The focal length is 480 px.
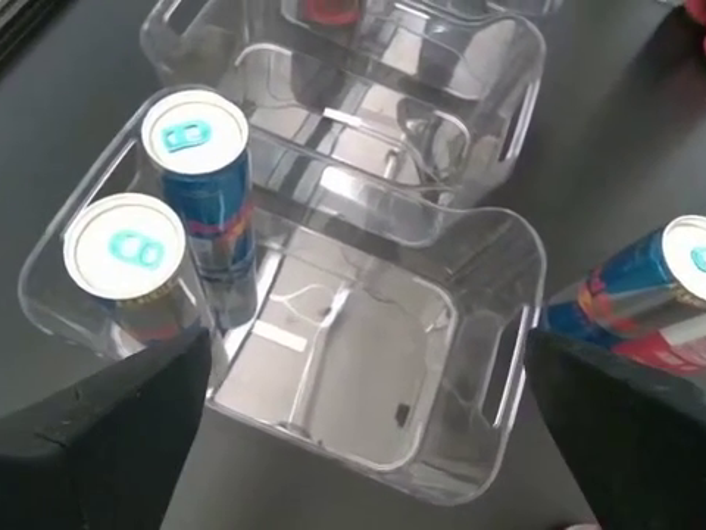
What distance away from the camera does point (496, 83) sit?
0.433 metres

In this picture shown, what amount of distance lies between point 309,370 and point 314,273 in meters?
0.074

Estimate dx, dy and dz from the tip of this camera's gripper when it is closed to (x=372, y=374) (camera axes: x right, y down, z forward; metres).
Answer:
(0.009, 0.058, 0.230)

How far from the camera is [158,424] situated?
7.9 cm

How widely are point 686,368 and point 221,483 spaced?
31.7 centimetres

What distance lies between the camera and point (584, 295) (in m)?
0.316

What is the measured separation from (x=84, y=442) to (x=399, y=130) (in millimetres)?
406

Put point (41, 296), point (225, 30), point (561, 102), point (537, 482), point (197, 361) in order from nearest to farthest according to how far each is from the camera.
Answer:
point (197, 361), point (41, 296), point (537, 482), point (225, 30), point (561, 102)

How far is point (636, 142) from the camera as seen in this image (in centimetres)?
47.3

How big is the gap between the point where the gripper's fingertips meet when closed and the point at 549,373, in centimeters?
3.7

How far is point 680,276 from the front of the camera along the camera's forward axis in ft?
0.828

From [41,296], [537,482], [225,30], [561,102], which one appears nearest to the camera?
[41,296]

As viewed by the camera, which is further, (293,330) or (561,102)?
(561,102)

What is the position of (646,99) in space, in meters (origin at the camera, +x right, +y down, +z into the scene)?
(0.298, -0.168, 0.499)

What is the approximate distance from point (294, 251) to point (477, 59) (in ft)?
0.764

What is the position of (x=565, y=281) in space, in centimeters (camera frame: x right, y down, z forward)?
(17.2, 1.4, 39.6)

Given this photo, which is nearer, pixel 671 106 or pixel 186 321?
pixel 186 321

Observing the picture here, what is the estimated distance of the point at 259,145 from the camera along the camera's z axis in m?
0.315

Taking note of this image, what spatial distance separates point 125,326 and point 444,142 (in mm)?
317

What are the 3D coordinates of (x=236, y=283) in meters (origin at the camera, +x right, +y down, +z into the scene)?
(-0.084, 0.013, 0.337)

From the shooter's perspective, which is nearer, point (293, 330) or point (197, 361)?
point (197, 361)

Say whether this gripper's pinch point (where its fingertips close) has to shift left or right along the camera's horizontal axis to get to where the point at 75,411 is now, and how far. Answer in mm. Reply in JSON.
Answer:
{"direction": "left", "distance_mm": 43}

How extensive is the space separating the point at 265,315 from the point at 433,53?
0.914ft

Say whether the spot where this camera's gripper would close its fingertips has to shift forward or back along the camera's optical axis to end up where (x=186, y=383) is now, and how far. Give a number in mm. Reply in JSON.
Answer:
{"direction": "back", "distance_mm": 20}

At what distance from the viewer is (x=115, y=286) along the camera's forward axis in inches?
7.68

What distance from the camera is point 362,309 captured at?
357 millimetres

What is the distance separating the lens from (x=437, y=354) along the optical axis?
0.354 m
